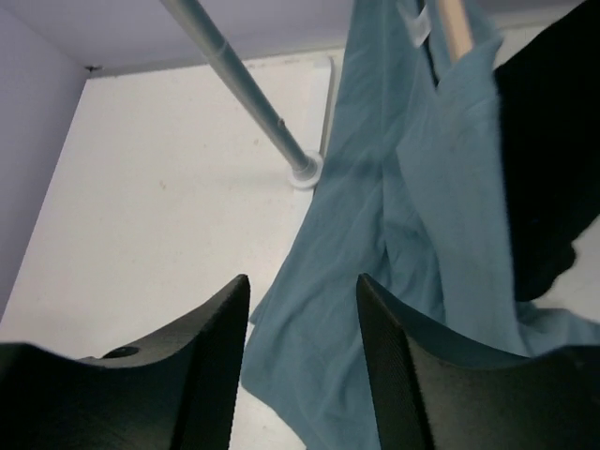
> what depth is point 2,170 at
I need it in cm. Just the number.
70.1
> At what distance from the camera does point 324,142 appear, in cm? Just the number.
52.3
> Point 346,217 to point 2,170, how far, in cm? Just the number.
69.1
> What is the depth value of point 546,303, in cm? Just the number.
38.2
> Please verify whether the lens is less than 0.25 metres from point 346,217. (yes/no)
no
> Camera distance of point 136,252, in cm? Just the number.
60.4
